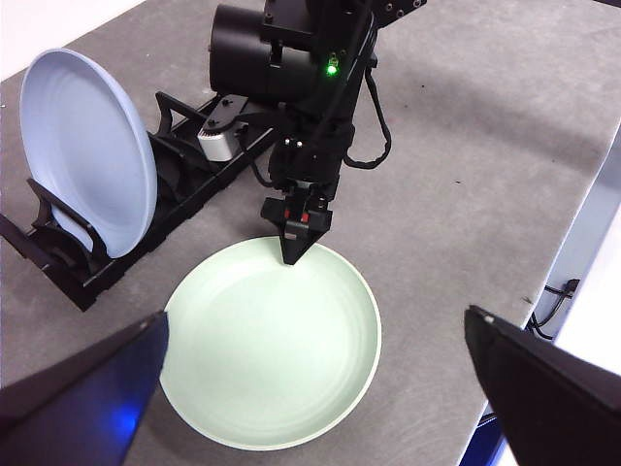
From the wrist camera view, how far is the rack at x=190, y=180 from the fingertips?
39.9 centimeters

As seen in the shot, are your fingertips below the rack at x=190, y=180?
yes

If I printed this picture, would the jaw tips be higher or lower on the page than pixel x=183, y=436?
higher

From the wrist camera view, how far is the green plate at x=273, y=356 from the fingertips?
28.5 centimeters

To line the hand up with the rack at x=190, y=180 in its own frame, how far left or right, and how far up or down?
14.3 centimeters to the left; 4.5 centimeters down

